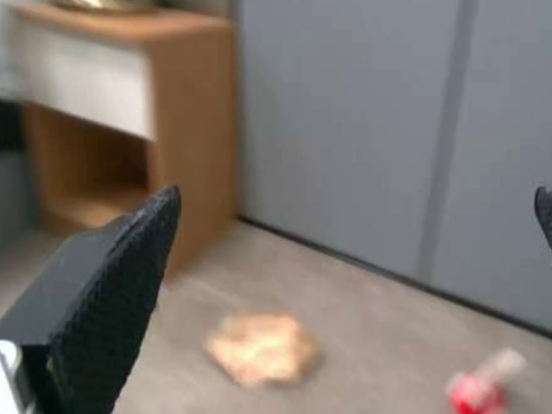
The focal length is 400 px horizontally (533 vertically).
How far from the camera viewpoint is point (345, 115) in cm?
99.0

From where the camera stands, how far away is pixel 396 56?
0.88 metres

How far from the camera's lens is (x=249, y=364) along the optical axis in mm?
802

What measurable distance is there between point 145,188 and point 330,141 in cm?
57.3

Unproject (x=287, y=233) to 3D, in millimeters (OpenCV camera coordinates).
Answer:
(35, 57, 1202)

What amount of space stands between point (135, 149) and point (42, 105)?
377mm

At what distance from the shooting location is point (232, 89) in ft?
3.54

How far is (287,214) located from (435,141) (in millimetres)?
461

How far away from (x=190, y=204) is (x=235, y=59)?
0.31 m

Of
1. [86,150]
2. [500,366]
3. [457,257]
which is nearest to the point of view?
[500,366]

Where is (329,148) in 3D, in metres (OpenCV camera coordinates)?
(0.140, -0.116, 1.042)

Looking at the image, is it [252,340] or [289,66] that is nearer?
[252,340]

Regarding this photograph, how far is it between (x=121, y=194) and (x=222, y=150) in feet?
1.06

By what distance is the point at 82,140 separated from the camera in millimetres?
1168

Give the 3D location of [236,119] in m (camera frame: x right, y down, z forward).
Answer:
(-0.106, -0.183, 1.128)

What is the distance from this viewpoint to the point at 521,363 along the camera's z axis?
2.819 ft

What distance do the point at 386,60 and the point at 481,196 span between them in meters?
0.32

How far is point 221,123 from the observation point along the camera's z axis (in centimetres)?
106.1

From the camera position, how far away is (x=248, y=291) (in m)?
1.00

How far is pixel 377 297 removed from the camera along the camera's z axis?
1.01m

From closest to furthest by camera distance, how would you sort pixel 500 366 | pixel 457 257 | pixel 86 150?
pixel 500 366, pixel 457 257, pixel 86 150

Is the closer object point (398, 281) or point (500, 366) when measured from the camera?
point (500, 366)

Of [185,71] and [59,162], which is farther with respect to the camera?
[59,162]
